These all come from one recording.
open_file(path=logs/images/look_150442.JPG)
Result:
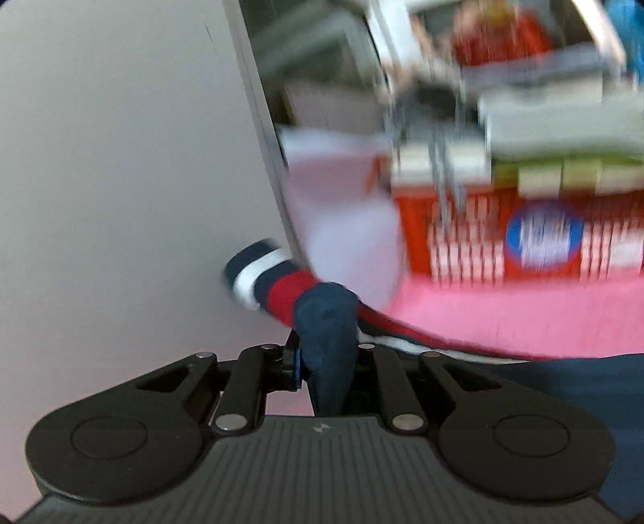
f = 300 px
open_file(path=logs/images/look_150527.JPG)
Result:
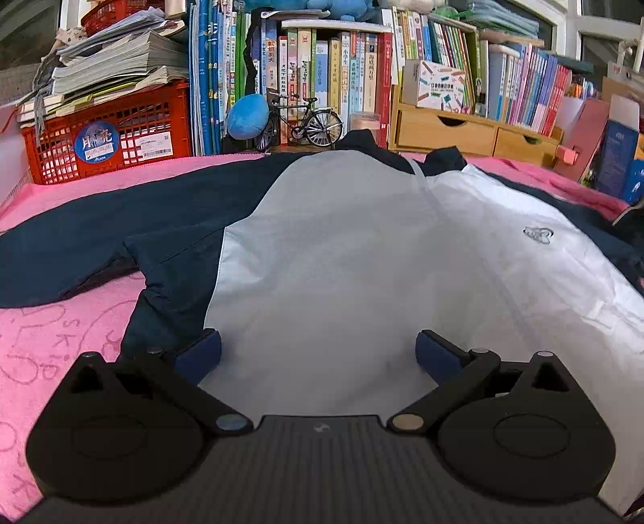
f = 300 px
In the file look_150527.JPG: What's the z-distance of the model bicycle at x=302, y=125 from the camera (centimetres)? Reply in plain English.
It's 47.3 centimetres away.
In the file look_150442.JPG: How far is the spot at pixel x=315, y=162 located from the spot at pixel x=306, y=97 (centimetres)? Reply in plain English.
Somewhere around 10.4 centimetres.
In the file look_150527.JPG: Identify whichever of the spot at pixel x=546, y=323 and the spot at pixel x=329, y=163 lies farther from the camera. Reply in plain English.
I'd go with the spot at pixel x=329, y=163.
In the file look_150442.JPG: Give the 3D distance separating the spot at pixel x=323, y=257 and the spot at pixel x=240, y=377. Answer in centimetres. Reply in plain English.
It's about 17.5 centimetres.
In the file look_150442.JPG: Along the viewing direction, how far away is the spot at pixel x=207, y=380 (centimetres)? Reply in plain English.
Close to 7.9 centimetres.
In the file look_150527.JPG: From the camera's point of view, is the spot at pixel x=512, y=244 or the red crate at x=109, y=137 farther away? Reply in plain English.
The farther one is the red crate at x=109, y=137.
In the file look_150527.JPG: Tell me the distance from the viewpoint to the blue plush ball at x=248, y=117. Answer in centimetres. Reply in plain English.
Approximately 40.7 centimetres.
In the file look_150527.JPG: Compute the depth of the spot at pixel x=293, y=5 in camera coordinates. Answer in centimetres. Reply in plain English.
It's 37.4 centimetres away.
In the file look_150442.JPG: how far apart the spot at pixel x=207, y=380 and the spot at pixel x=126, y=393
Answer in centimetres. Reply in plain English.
2.5 centimetres
